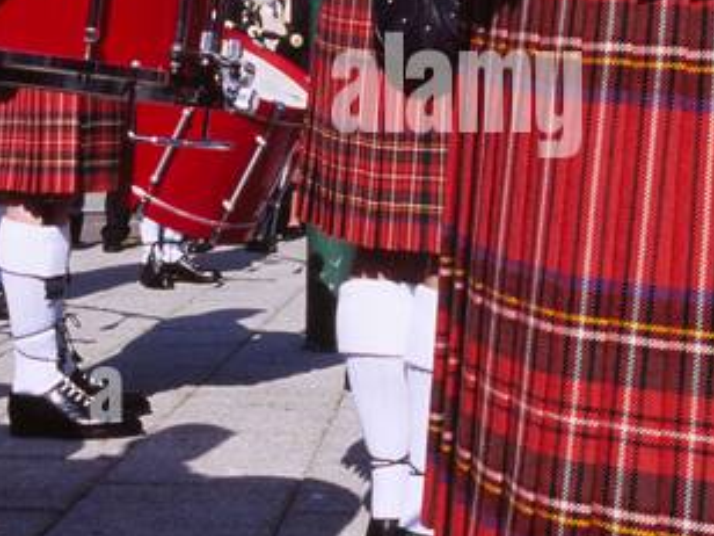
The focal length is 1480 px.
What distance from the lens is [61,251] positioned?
482cm

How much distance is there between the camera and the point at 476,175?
137 centimetres

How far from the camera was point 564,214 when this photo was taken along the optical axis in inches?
48.7

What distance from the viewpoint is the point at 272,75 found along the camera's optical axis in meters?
6.51

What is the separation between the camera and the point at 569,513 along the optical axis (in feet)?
3.99

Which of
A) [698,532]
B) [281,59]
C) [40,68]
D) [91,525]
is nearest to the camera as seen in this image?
[698,532]

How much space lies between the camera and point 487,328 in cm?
133

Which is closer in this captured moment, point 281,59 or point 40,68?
point 40,68

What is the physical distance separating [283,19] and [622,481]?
34.8 feet

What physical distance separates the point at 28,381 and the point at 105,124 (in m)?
0.84

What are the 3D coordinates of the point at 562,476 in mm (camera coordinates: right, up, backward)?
(171, -172, -1222)

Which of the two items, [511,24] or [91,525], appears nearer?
[511,24]

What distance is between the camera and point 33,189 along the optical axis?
476cm

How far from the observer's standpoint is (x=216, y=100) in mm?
3218

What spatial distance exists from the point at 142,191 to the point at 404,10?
15.1ft

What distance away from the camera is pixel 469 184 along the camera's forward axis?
4.55ft

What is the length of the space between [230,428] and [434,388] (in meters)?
3.46

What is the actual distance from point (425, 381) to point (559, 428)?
1747 mm

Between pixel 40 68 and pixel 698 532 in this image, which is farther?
pixel 40 68

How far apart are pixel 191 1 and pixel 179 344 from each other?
428cm

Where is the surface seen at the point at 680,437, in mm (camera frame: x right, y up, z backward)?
(260, -135, -1180)

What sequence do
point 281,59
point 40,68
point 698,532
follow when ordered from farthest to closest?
point 281,59 > point 40,68 > point 698,532

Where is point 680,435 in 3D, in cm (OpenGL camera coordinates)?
(26, -13, -118)
